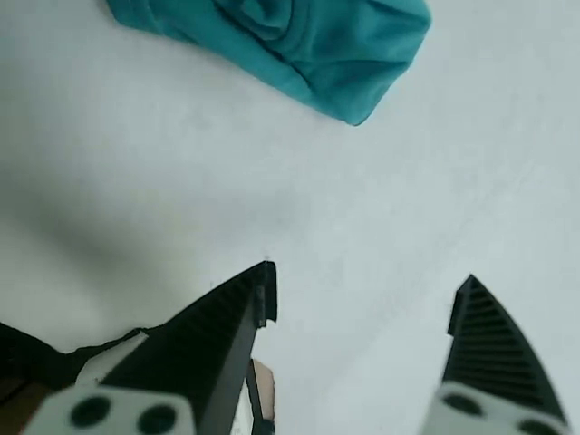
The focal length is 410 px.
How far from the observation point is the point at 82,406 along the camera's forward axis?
7.2 cm

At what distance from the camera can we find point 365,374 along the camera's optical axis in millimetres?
236

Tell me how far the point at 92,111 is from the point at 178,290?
9.6 centimetres

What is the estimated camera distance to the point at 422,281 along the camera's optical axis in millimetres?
201

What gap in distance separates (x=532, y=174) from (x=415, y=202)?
4.8 centimetres

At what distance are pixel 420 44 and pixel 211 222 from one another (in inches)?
4.57

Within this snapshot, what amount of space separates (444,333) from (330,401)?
0.084 metres

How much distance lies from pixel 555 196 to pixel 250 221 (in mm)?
133

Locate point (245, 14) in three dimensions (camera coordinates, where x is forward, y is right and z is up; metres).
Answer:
(0.139, -0.018, 0.069)

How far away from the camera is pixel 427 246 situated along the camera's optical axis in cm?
19.2

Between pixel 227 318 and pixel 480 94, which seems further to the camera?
pixel 480 94

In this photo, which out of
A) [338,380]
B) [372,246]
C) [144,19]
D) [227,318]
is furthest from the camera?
[338,380]

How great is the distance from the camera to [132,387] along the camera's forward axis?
0.079m

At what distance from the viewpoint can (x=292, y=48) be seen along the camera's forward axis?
144mm

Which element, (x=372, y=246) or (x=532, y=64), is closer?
(x=532, y=64)

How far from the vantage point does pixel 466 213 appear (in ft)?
0.595

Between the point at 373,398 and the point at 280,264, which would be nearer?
the point at 280,264

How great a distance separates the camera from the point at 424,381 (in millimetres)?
236

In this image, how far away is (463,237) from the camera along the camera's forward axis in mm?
188

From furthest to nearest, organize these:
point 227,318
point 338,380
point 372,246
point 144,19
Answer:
point 338,380 → point 372,246 → point 144,19 → point 227,318

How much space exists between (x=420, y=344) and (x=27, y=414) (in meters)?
0.229

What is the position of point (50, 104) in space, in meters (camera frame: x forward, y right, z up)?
(0.171, -0.104, 0.047)

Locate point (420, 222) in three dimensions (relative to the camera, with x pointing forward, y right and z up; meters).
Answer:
(0.185, 0.055, -0.002)
